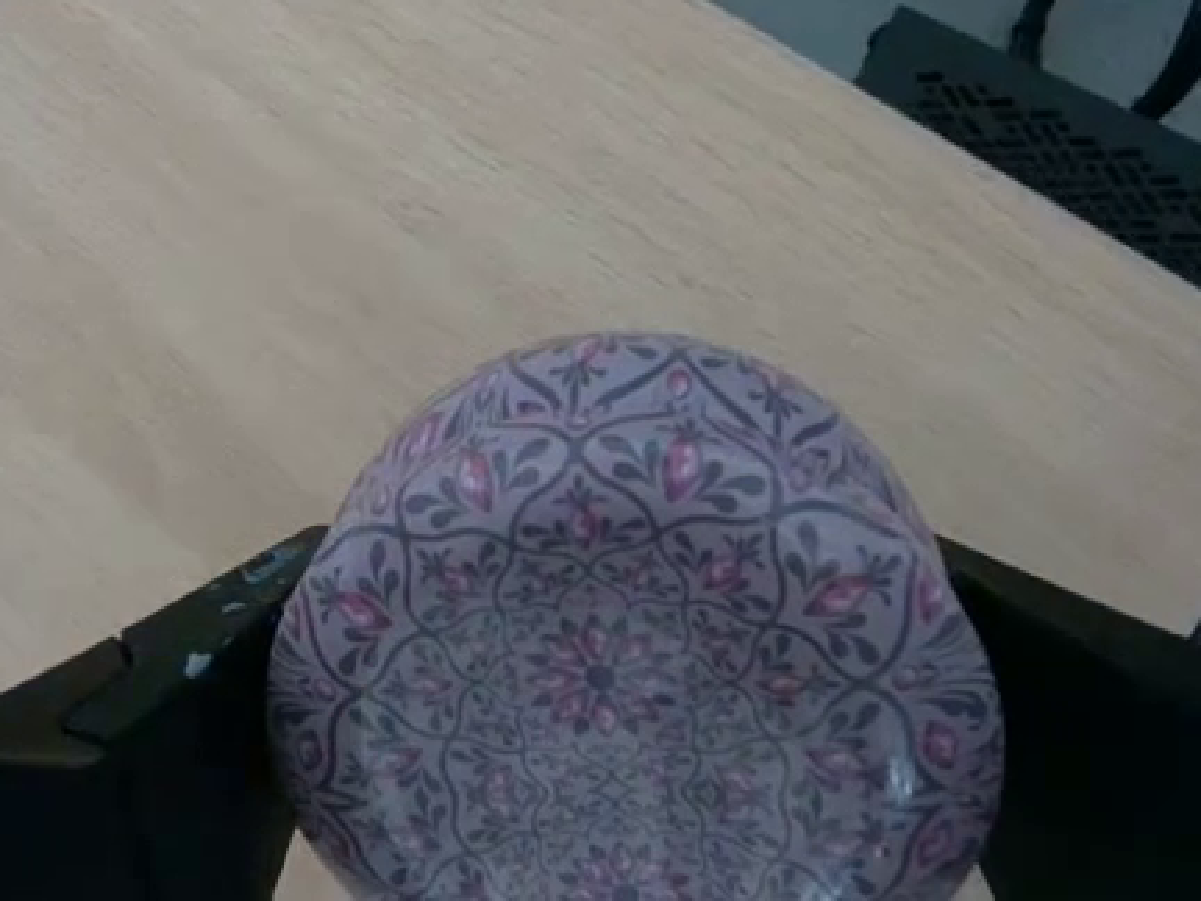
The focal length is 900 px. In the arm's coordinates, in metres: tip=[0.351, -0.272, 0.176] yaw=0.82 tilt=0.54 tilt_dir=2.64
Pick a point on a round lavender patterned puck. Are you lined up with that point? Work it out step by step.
Round lavender patterned puck: at (638, 627)
Going straight down, the gripper lands at: (602, 558)
Error right in the picture ≈ 0.005 m
Error up in the picture ≈ -0.005 m
Picture right, in the arm's axes = (cos(yaw), sin(yaw)) = (cos(0.82), sin(0.82)) = (0.682, 0.731)
Picture up, in the arm's axes = (-sin(yaw), cos(yaw)) = (-0.731, 0.682)
Move = error right * picture right + error up * picture up = 0.005 * (0.682, 0.731) + (-0.005) * (-0.731, 0.682) = (0.007, 0.000) m
Target = tip + move = (0.351, -0.272) + (0.007, 0.000) = (0.358, -0.272) m
Distance to move = sqrt(0.007^2 + 0.000^2) = 0.007 m
Lined up (within 0.02 m)? 0.007 < 0.02, so yes
